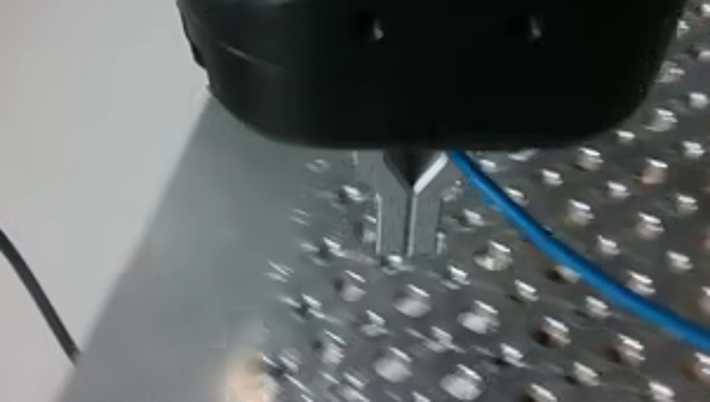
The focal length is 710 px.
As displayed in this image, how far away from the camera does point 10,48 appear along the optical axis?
11.33 inches

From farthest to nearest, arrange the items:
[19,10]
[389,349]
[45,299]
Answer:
[19,10] > [45,299] > [389,349]

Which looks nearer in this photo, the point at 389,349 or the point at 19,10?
the point at 389,349

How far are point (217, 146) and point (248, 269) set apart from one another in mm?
49

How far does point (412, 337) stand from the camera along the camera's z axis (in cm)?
20.8

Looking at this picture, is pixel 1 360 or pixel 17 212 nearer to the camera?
pixel 1 360

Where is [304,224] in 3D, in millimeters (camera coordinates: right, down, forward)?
(-16, 8, 229)

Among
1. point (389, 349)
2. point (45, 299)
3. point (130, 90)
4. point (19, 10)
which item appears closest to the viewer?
point (389, 349)

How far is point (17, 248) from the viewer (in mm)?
240

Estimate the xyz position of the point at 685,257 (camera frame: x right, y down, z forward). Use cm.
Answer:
(9.7, 1.7, 21.0)

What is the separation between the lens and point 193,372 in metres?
0.210

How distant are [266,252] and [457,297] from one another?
0.061 metres

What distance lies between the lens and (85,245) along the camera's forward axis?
0.778ft

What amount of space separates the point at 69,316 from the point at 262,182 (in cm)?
7.4

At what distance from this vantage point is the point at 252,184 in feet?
0.785

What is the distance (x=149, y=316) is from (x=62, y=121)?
9.1 centimetres

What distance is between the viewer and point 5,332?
22.6 centimetres

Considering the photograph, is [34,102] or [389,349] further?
[34,102]

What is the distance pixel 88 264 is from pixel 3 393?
0.045m

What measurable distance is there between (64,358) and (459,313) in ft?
0.395

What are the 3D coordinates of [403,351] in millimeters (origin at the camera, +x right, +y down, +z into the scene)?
(14, 43, 206)

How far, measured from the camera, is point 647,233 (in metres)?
0.215

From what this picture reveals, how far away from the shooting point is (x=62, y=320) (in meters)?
0.225
